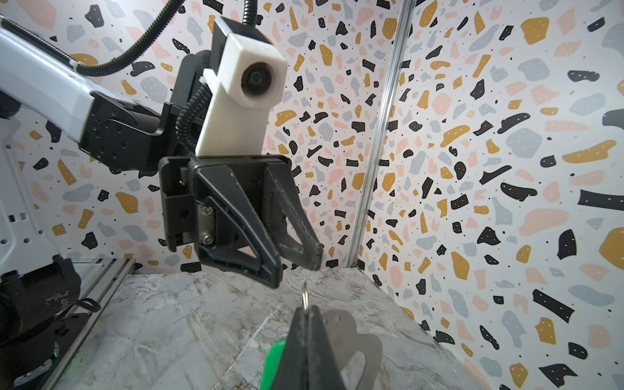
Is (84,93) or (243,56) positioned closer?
(243,56)

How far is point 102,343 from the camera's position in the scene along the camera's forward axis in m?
0.373

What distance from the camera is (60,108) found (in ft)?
0.710

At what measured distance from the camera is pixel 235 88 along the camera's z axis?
123mm

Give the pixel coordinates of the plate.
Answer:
[358, 337]

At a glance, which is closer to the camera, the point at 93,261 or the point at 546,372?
the point at 546,372

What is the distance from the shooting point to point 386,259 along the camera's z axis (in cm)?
74.5

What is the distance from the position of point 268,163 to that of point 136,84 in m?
0.608

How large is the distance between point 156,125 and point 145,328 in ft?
1.275

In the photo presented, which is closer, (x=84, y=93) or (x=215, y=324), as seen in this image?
(x=84, y=93)

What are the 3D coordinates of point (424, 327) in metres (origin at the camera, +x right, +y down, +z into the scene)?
(0.322, 0.346, 0.599)

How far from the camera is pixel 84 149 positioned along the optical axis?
21.4cm

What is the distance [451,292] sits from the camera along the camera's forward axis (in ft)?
1.796

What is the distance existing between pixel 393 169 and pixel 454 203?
0.232 metres

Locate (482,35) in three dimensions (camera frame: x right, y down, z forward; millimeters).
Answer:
(436, -365, 541)

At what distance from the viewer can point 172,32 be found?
56.0cm

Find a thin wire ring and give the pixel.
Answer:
(304, 293)

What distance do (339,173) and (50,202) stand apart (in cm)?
79.9

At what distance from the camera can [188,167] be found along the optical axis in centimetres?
14.5
